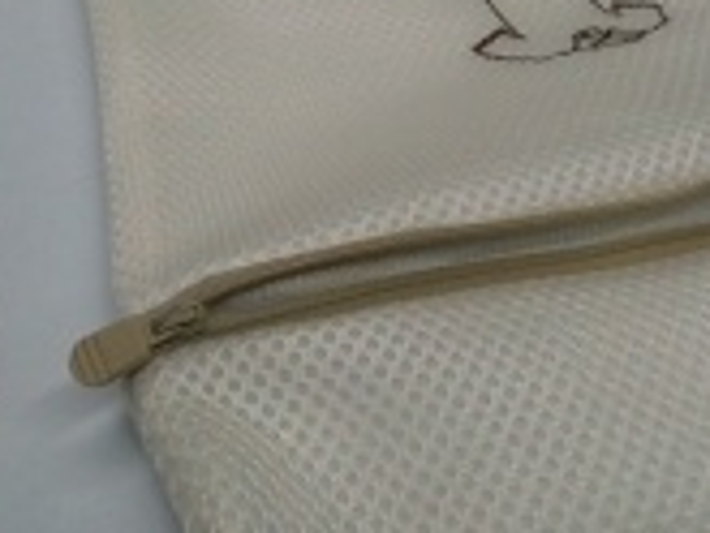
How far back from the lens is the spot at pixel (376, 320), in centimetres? 19.2 centimetres
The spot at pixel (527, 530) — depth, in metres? 0.176 metres
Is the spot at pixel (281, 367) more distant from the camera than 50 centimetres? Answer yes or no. No
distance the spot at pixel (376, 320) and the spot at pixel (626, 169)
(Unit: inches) 2.8 inches
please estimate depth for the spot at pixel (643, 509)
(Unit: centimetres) 18.0 centimetres
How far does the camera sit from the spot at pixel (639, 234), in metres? 0.219 metres
